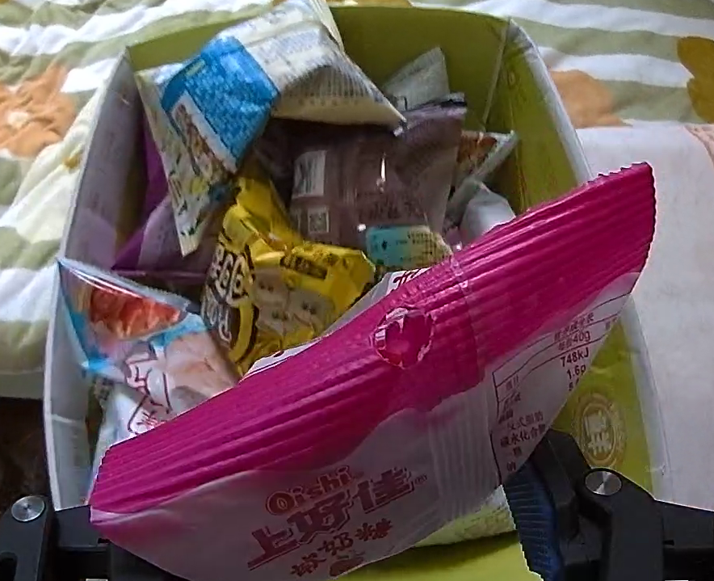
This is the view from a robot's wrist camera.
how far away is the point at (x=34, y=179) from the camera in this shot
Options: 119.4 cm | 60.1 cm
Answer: 60.1 cm
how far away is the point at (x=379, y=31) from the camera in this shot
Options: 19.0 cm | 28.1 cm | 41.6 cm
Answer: 28.1 cm
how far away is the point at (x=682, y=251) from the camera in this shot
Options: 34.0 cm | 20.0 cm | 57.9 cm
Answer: 34.0 cm
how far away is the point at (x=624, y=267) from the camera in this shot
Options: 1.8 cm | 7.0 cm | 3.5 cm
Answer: 7.0 cm
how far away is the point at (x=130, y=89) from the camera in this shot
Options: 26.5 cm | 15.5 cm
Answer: 26.5 cm
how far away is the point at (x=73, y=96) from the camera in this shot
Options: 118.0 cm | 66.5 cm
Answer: 66.5 cm
